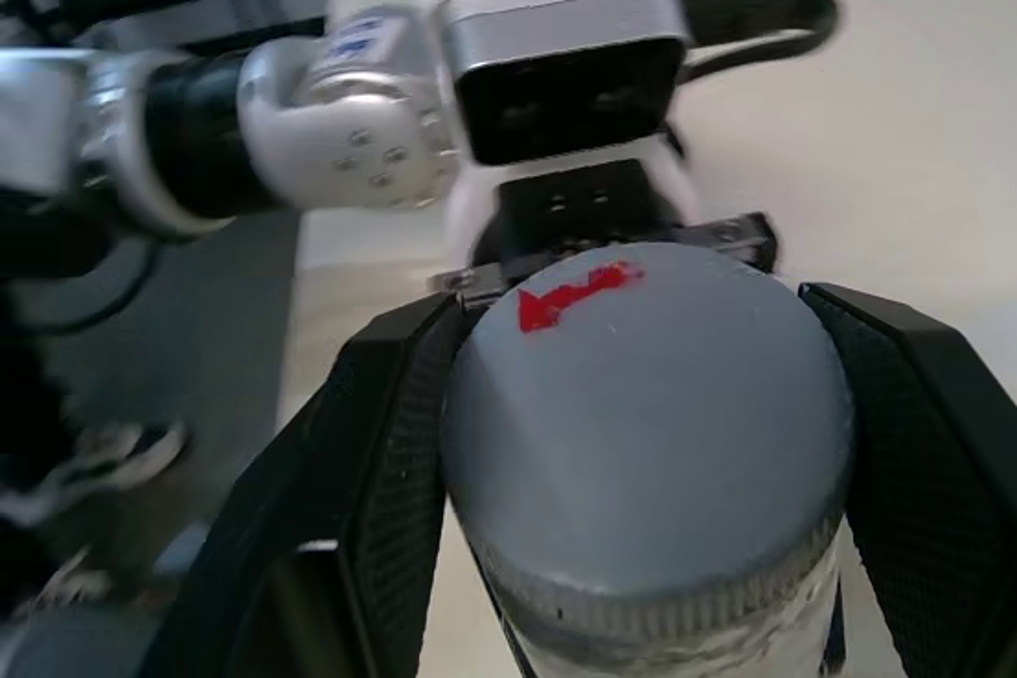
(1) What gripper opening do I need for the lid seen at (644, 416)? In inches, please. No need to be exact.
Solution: 2 in
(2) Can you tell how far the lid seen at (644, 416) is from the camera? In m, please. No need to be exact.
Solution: 0.08 m
